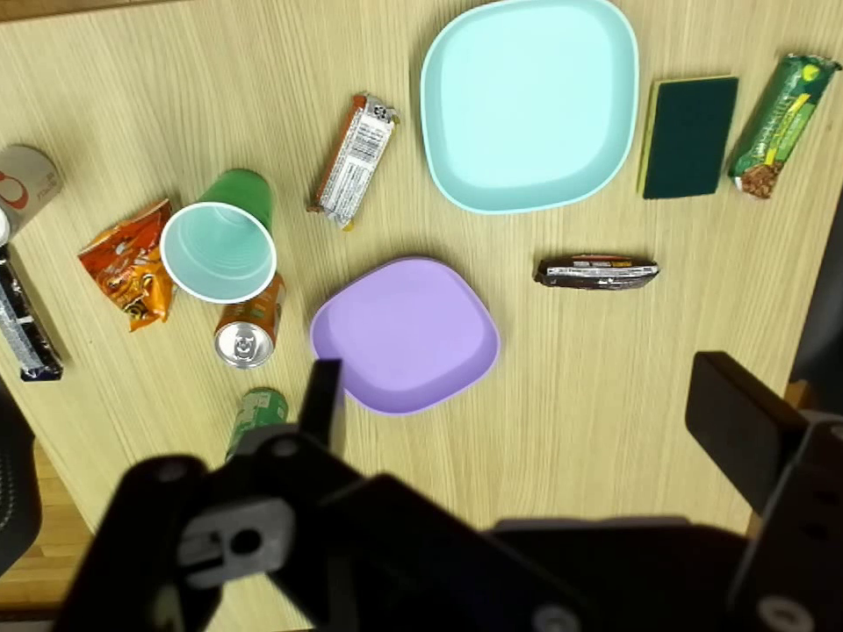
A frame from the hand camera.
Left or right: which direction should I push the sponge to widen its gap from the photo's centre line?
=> right
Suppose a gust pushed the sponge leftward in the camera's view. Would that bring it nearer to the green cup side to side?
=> yes
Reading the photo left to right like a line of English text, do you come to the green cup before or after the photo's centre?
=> before
